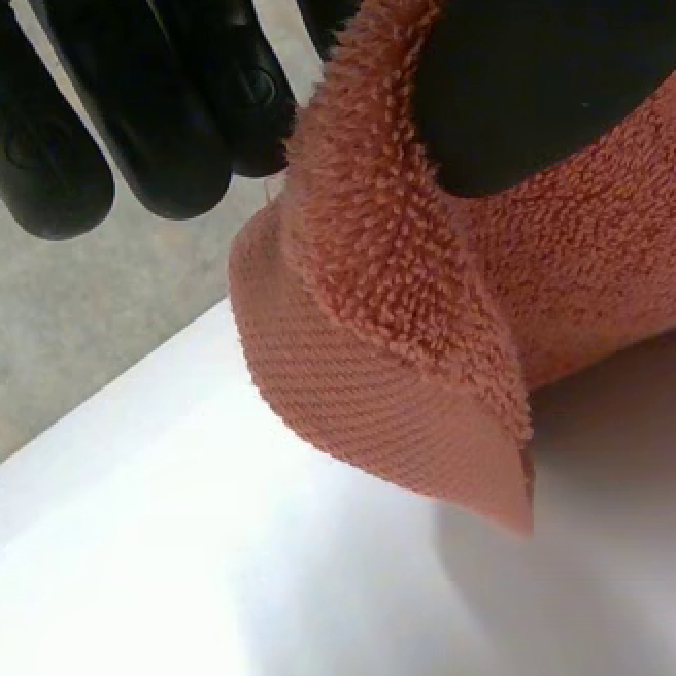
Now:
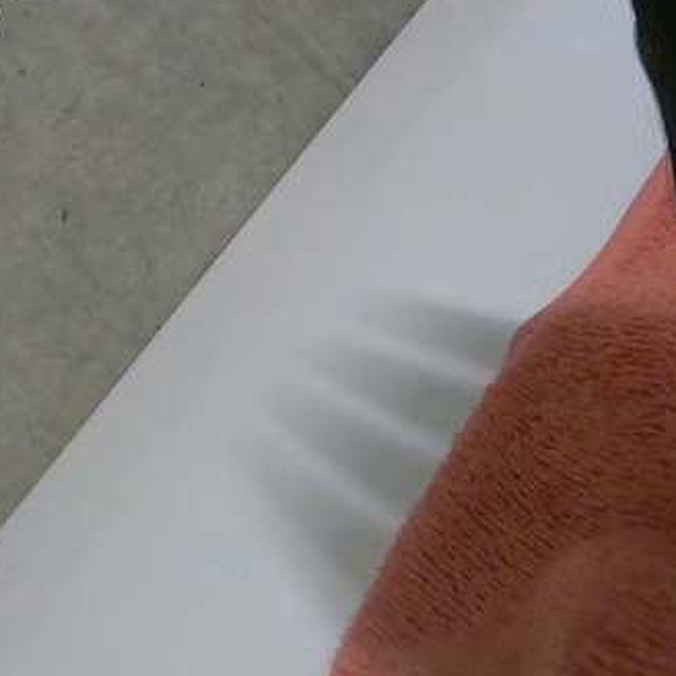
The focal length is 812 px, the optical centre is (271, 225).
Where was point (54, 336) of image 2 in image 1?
[188, 242]
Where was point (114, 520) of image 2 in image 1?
[210, 394]
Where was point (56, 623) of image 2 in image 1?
[150, 455]
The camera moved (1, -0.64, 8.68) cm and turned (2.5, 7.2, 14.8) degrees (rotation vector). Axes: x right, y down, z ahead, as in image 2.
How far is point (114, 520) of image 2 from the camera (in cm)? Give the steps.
Same point in image 1: (210, 394)
Lens distortion: small
With the camera's turn undone = (210, 394) rotated by (-2.5, -7.2, -14.8) degrees = (157, 457)
Parallax in y = 457 − 520 = -63 px
Pixels from centre = 457 − 225 = 232 px
Depth = (focal length × move down − pixels from centre × move ahead) ÷ parallax = (812 × (-0.64) − 232 × 8.68) ÷ (-63) = (-519.68 − 2013.76) ÷ (-63) = -2533.44 ÷ (-63) = 40.2 cm
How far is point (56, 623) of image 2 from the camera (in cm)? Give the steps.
Same point in image 1: (150, 455)
Lens distortion: small
With the camera's turn undone = (150, 455) rotated by (-2.5, -7.2, -14.8) degrees = (112, 537)
Parallax in y = 537 − 623 = -86 px
Pixels from centre = 537 − 225 = 312 px
Depth = (focal length × move down − pixels from centre × move ahead) ÷ parallax = (812 × (-0.64) − 312 × 8.68) ÷ (-86) = (-519.68 − 2708.16) ÷ (-86) = -3227.84 ÷ (-86) = 37.5 cm
